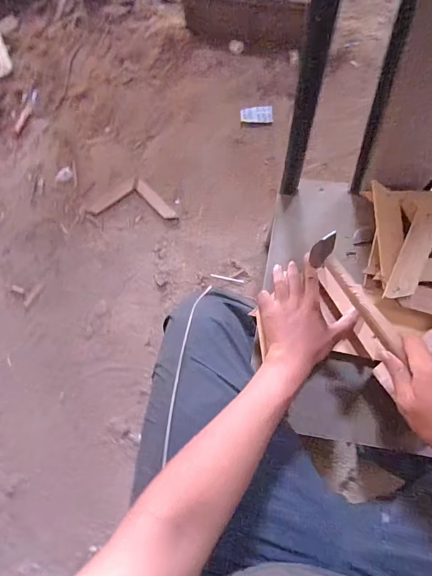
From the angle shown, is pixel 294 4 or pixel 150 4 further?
pixel 150 4

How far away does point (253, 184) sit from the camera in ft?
3.623

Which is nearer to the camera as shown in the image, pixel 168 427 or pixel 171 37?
pixel 168 427

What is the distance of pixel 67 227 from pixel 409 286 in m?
0.977

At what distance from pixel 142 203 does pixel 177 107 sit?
374mm

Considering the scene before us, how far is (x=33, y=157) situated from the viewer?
1.157 meters

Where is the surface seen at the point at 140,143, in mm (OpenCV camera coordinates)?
(-245, -468, 1145)

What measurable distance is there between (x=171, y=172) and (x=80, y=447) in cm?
86.4

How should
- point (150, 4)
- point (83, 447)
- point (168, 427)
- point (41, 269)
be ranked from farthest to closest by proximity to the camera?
point (150, 4)
point (41, 269)
point (83, 447)
point (168, 427)

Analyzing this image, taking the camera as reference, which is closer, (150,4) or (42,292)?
(42,292)

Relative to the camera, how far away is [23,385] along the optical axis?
105.1cm

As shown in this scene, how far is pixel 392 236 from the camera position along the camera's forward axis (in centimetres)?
53.6

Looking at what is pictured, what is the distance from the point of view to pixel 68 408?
103.4cm

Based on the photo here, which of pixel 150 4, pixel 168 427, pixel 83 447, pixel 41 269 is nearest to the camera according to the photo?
pixel 168 427

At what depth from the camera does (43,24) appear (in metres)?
1.214

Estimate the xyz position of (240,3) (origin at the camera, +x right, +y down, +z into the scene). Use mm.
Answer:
(78, -908, 1127)

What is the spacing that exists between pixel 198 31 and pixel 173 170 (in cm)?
48.4

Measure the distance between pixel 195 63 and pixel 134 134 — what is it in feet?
1.077

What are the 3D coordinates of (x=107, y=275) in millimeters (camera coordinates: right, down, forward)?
(-331, -38, 1080)

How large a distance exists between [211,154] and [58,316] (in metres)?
0.703

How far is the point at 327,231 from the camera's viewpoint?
60.3cm

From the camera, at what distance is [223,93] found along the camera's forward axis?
3.891 feet

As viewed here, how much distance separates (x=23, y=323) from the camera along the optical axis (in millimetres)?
1076
